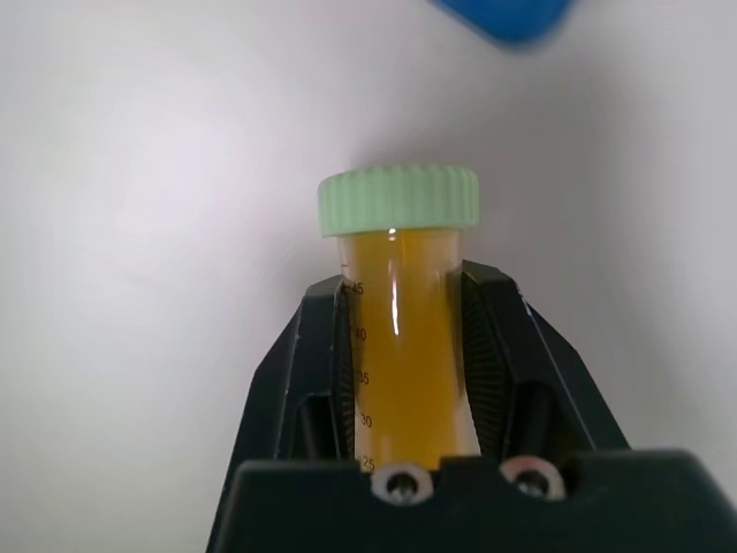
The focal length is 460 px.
Can I get the width of the pale green screw cap? Tell me briefly. Probably around 1.2cm.
depth from camera for the pale green screw cap
Answer in a sentence. The camera is 8.2cm from the pale green screw cap.
how long is the thing, the pale green screw cap
Answer in a sentence. I make the pale green screw cap about 3.3cm.
